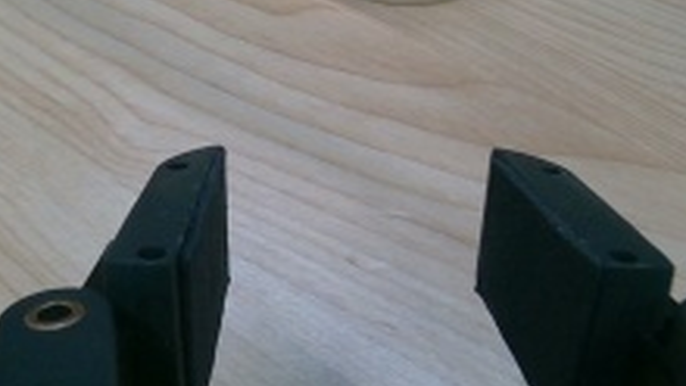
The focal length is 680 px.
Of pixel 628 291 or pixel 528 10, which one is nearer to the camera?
pixel 628 291

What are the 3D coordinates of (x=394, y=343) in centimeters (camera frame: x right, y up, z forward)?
(1.0, -3.0, 13.8)

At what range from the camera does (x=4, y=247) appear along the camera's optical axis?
0.143 meters

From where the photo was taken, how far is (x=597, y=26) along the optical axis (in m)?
0.207

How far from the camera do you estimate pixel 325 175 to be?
0.162 m

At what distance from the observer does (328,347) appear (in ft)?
0.447

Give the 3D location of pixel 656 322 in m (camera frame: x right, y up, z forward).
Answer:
(0.034, -0.014, 0.076)

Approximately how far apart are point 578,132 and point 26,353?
5.94 inches

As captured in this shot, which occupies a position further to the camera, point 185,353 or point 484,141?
point 484,141

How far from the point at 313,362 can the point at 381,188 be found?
47 mm

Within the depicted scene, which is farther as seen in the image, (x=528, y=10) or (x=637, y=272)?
(x=528, y=10)

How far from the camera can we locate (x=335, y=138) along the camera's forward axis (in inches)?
6.68

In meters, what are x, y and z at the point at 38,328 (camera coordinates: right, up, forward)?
(-0.030, -0.014, 0.066)

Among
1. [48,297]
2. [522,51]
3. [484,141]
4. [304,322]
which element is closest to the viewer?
[48,297]

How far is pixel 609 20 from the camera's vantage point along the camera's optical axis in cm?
20.9

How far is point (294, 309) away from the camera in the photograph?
0.461 ft

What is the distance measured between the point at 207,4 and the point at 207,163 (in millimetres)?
113

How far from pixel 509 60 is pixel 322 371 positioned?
10.7 cm

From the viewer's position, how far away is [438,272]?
149 mm

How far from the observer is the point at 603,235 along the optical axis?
0.080 m

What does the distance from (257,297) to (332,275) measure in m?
0.017

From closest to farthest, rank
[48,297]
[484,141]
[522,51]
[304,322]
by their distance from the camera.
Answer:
[48,297]
[304,322]
[484,141]
[522,51]
